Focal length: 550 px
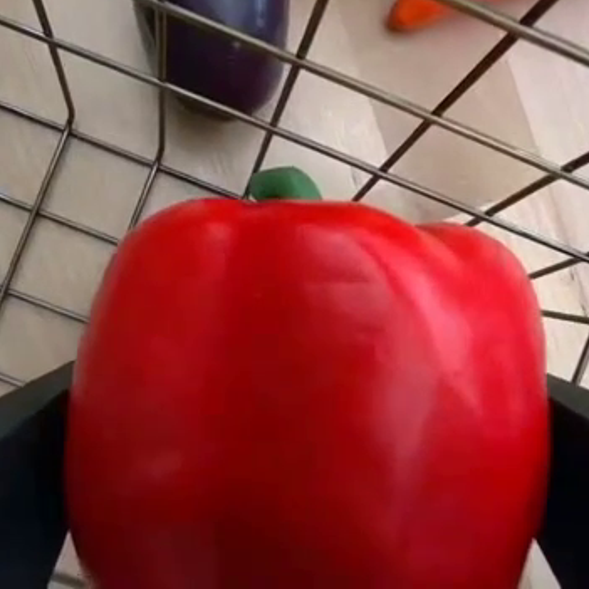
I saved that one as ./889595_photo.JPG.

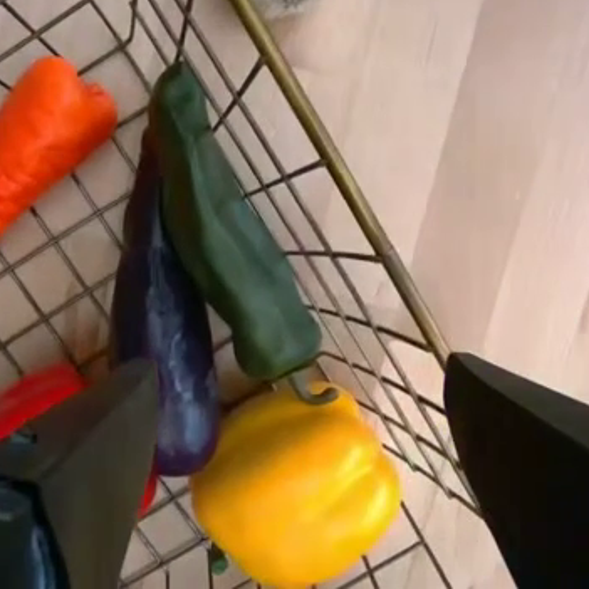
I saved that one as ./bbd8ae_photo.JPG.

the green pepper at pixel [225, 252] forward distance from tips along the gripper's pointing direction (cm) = 9.6
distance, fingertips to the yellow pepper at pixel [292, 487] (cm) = 11.2
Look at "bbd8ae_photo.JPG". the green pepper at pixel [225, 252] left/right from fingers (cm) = 2.1 left
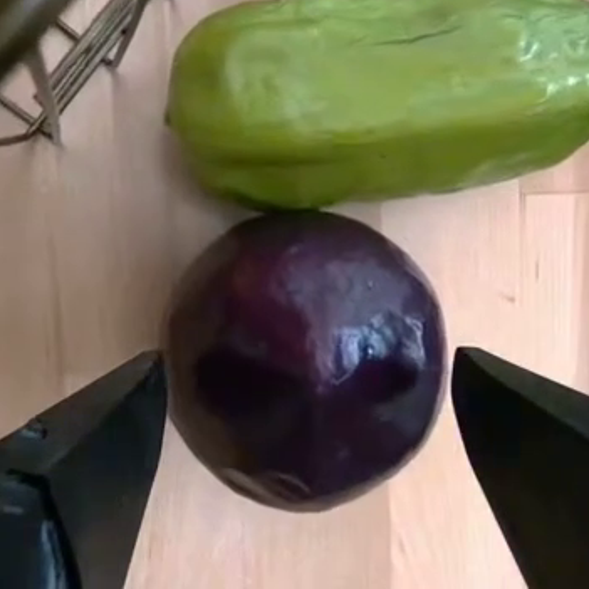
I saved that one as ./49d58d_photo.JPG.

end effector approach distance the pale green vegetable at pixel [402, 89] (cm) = 2.7
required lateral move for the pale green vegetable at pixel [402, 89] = right
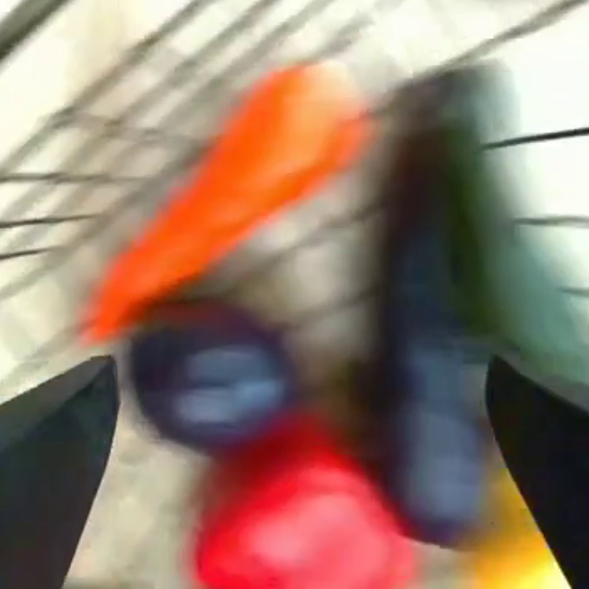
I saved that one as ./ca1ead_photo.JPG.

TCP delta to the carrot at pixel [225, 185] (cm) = 2.0 left / 2.3 up / 9.0 forward
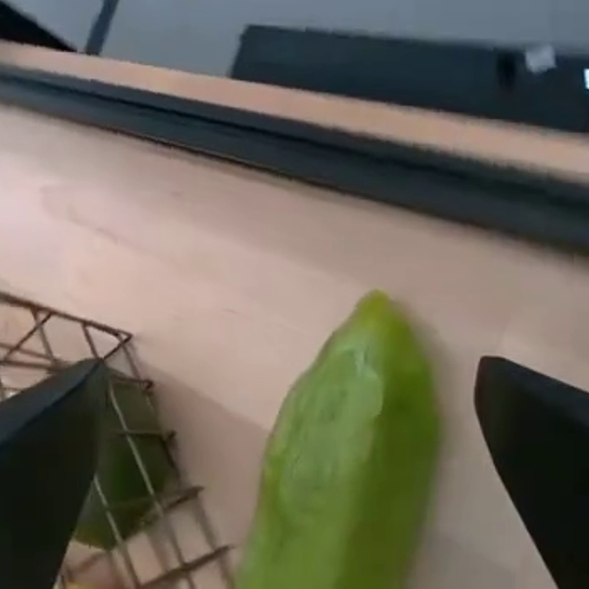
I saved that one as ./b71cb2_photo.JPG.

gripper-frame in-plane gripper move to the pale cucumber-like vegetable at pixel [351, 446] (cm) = 1.9 right / 4.6 down
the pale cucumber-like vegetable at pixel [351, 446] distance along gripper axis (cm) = 3.9
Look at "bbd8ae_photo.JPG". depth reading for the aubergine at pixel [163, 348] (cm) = 20.4
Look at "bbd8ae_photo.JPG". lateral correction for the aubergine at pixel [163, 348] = left
